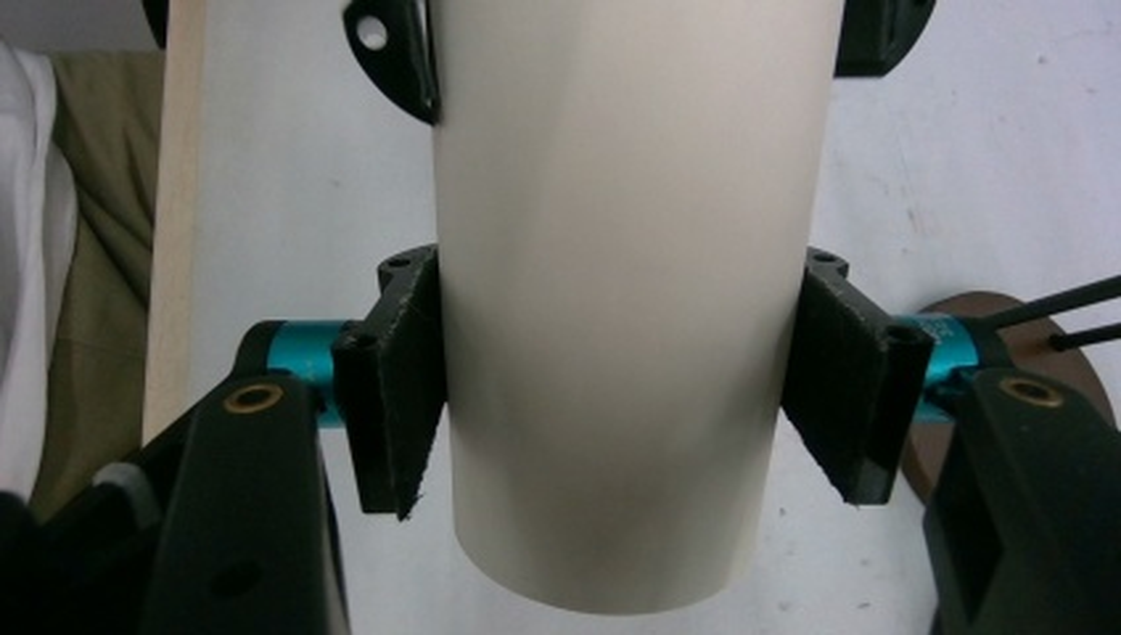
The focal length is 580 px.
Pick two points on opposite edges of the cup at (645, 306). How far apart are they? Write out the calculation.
Physical span ≈ 5.3 cm
Endpoints: (445, 306), (794, 306)
Apparent span = 794 − 445 = 349 px
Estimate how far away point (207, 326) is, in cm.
18.3
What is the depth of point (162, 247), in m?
0.187
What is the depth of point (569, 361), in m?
0.079
